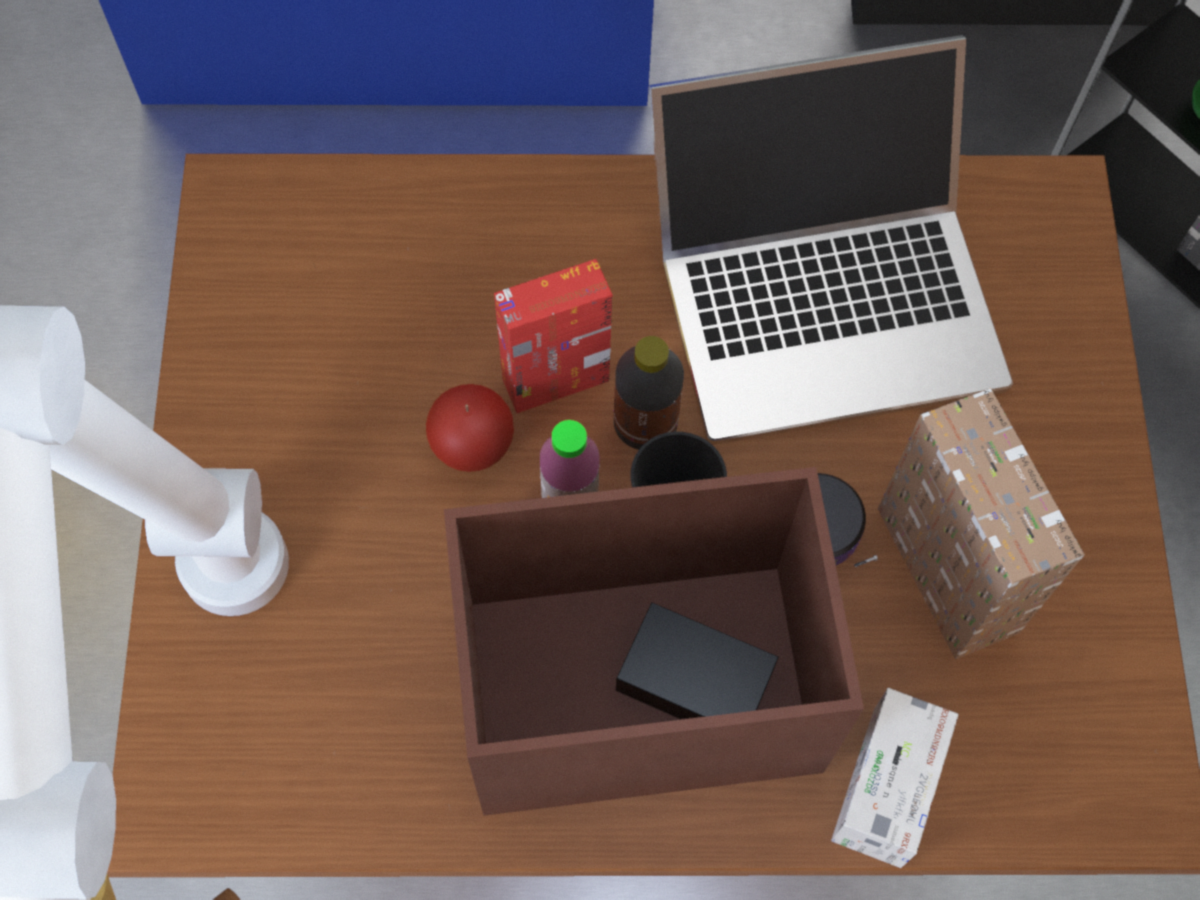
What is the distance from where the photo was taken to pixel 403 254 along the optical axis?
5.329 ft

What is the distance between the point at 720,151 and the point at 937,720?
574 millimetres

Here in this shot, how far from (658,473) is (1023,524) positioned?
35.3cm

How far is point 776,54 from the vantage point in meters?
2.855

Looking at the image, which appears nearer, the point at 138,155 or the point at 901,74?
the point at 901,74

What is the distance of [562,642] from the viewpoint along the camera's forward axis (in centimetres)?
145.9

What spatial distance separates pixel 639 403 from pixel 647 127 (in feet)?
4.720

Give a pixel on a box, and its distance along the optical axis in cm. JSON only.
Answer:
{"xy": [976, 524], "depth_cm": 129.4}

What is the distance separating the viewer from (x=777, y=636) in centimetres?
146.3

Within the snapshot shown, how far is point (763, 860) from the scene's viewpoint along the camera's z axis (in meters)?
1.385

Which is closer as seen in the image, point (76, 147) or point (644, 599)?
point (644, 599)

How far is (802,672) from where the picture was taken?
4.644 feet

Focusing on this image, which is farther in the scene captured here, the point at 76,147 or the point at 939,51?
the point at 76,147

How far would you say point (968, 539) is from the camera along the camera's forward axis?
1.322 meters

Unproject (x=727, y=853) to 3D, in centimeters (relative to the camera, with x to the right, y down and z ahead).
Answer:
(11.0, 34.7, 138.8)

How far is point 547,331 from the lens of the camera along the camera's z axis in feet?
4.680

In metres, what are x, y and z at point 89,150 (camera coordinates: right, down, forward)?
(-0.874, -0.513, 2.758)

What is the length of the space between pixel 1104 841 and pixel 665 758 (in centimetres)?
41.1
